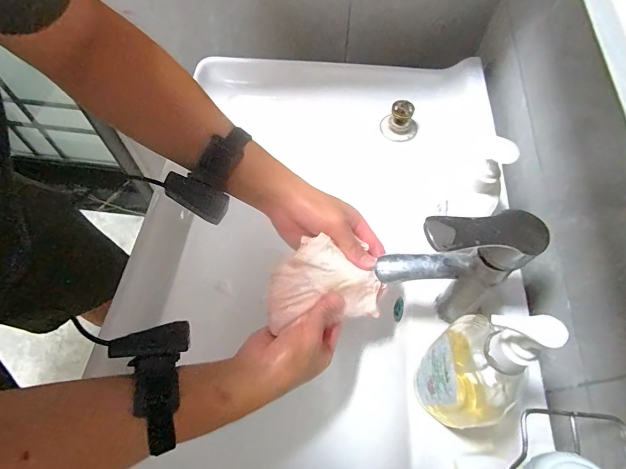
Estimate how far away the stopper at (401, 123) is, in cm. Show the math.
Endpoints: (399, 99), (399, 142)
Actual size ≈ 6.6 cm
Apparent size = 142 - 99 = 43 px
Focal length ≈ 380 px
Distance from the camera = focal length * actual size / apparent size = 380 * 6.6 / 43 = 58.3 cm
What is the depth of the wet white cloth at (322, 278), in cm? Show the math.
Endpoints: (268, 286), (385, 286)
Actual size ≈ 13.1 cm
Apparent size = 385 - 268 = 117 px
Distance from the camera = focal length * actual size / apparent size = 380 * 13.1 / 117 = 42.5 cm
